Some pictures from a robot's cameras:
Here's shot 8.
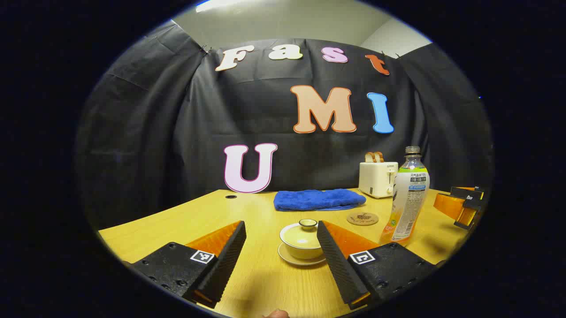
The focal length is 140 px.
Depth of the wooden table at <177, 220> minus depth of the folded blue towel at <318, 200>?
-19.4 cm
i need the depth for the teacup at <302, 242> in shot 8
15.8 cm
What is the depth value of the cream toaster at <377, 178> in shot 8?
45.9 cm
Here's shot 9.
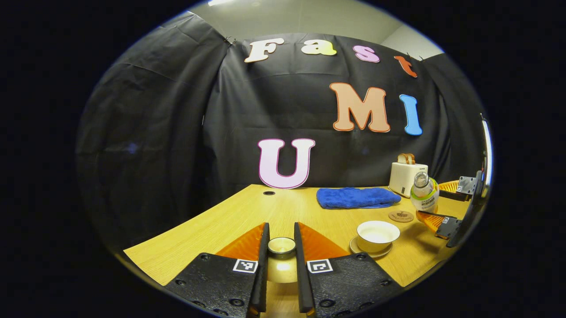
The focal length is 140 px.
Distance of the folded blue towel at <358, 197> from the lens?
45.7 cm
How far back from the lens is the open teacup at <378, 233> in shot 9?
18.6 cm
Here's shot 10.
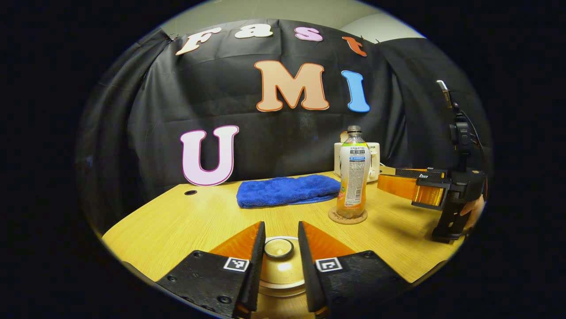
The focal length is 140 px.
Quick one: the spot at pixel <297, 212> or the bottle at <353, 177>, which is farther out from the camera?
The spot at pixel <297, 212>
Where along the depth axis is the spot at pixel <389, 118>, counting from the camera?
67.7 cm
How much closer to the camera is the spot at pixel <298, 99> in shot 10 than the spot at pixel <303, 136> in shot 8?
12.6 cm
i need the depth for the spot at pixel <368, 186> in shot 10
41.6 cm
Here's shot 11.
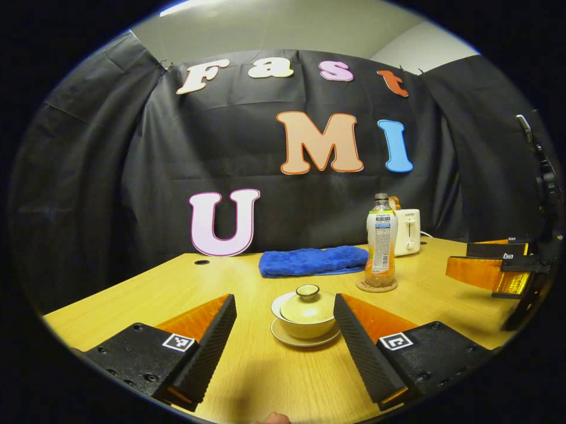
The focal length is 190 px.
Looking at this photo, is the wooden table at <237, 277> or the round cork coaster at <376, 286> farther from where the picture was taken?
The wooden table
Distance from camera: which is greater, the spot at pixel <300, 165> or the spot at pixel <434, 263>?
The spot at pixel <300, 165>
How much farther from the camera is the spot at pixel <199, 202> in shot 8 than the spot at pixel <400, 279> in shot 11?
14.0 cm
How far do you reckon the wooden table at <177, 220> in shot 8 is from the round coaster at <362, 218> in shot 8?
50.0 cm
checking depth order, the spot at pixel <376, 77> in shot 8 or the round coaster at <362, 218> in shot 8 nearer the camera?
The round coaster at <362, 218> in shot 8
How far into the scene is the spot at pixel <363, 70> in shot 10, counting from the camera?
63.1 cm
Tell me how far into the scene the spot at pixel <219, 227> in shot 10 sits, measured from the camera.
24.8 cm
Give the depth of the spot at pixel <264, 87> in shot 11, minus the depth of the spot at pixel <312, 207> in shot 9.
28.5 cm
